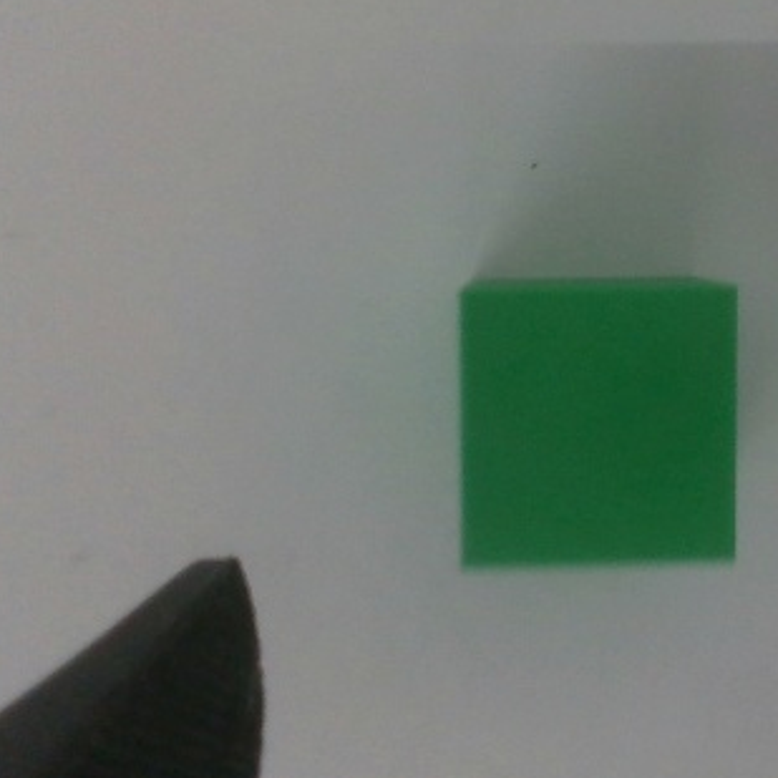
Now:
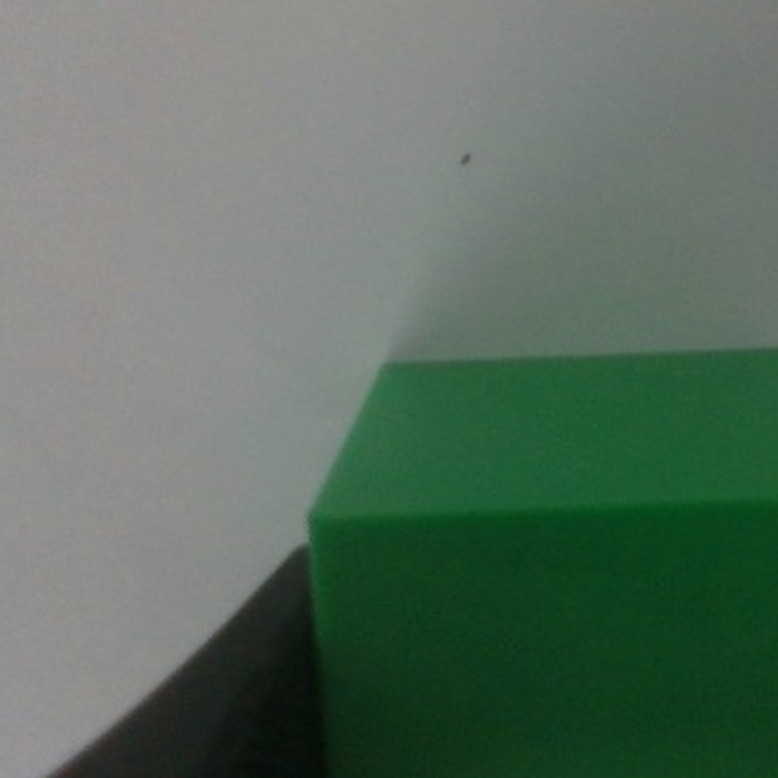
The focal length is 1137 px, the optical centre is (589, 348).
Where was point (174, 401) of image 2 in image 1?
[368, 321]
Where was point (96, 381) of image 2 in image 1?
[326, 308]
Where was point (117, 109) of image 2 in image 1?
[350, 160]
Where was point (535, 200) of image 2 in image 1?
[571, 214]
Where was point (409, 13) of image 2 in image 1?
[507, 114]
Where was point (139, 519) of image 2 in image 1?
[343, 389]
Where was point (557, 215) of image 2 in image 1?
[583, 223]
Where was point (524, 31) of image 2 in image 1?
[568, 125]
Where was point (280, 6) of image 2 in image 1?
[440, 109]
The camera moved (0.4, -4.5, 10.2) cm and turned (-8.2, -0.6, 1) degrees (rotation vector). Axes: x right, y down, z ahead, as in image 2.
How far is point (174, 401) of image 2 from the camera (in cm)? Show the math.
In image 1: (368, 321)
Lens distortion: small
Corrected for the turn = (368, 321) rotated by (8.2, 0.6, -1) degrees = (376, 161)
Shift in y = 161 - 401 = -240 px
Pixels from centre = 161 - 348 = -187 px
Depth = (focal length · move down - pixels from centre · move ahead) / shift = (1137 · (-4.5) - (-187) · 10.2) / (-240) = (-5116.5 - (-1907.4)) / (-240) = -3209.1 / (-240) = 13.4 cm
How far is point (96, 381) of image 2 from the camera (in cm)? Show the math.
In image 1: (326, 308)
Lens distortion: small
Corrected for the turn = (326, 308) rotated by (8.2, 0.6, -1) degrees = (333, 148)
Shift in x = 333 - 96 = 237 px
Pixels from centre = 333 - 589 = -256 px
Depth = (focal length · move right - pixels from centre · move ahead) / shift = (1137 · 0.4 - (-256) · 10.2) / 237 = (454.8 - (-2611.2)) / 237 = 3066 / 237 = 12.9 cm
